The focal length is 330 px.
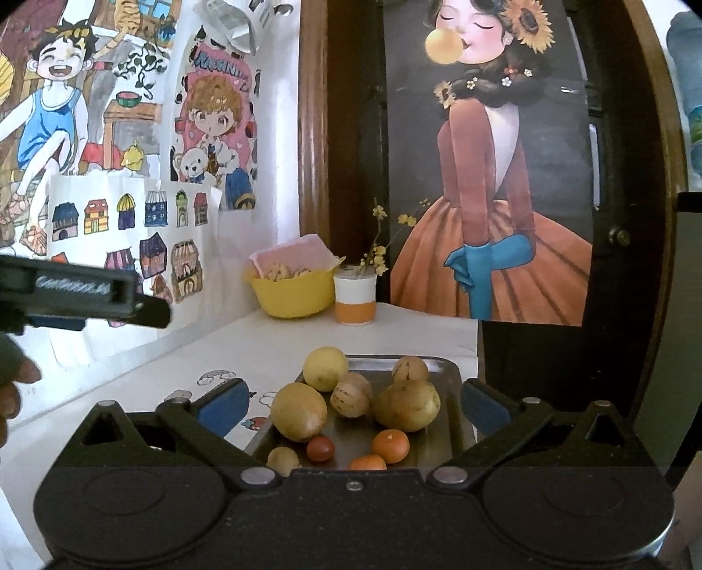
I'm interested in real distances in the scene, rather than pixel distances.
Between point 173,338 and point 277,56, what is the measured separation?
0.732 metres

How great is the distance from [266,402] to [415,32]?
104.1 cm

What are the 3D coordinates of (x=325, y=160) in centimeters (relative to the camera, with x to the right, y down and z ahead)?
(-6.8, -33.2, 71.7)

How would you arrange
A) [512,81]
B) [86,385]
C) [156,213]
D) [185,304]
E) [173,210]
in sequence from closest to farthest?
[86,385]
[156,213]
[173,210]
[185,304]
[512,81]

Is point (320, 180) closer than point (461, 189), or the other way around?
point (320, 180)

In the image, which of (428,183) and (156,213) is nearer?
(156,213)

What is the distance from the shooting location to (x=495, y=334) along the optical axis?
0.893 meters

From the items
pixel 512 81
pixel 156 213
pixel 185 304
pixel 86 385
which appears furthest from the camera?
pixel 512 81

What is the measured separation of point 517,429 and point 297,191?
2.538 feet

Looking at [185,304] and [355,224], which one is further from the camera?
[355,224]

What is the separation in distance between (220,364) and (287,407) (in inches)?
8.94

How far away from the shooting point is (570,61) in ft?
1.953

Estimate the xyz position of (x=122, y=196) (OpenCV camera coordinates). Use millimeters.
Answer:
(-337, -154, 371)

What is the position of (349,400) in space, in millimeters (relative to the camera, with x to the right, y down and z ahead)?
(-5, 98, 317)

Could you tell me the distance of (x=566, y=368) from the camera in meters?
0.836

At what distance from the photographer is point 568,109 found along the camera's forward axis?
65.0 centimetres

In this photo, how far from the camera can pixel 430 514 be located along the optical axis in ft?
0.148

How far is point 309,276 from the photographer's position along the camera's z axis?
1.992 feet

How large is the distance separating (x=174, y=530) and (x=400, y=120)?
978 millimetres

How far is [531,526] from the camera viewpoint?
0.038 metres

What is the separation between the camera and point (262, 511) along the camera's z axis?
4.5 centimetres

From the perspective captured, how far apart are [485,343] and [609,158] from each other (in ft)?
2.211

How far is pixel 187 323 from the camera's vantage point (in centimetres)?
52.9
